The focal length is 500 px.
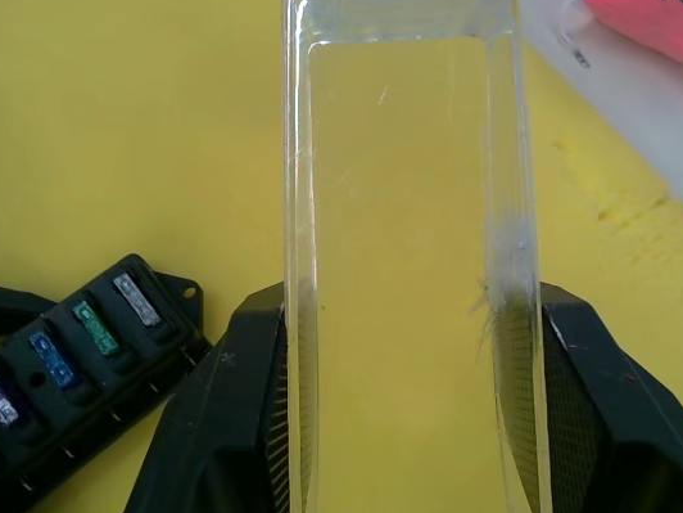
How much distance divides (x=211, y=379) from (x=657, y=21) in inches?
12.82

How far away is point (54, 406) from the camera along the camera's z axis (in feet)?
0.51

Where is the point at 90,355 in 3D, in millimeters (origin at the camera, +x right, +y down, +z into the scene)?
(-79, 31, 161)

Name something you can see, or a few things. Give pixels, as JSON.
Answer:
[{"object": "clear cover", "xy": [403, 264]}]

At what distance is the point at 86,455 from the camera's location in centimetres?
16.4

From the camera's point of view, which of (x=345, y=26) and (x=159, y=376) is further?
(x=159, y=376)

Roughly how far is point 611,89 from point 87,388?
0.29 metres

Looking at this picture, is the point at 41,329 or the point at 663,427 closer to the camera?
the point at 663,427

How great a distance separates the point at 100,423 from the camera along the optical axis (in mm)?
166

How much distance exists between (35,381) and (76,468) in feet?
0.10

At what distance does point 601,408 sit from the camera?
2.41 inches

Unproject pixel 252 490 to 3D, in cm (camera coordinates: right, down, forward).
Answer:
(-1.1, 2.8, 6.2)

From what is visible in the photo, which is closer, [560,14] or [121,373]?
[121,373]

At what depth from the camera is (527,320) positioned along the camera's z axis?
0.08m

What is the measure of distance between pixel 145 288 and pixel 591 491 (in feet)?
0.49

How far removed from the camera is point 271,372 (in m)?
0.07

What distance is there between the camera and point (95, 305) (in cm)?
16.6

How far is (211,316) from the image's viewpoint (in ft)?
0.65
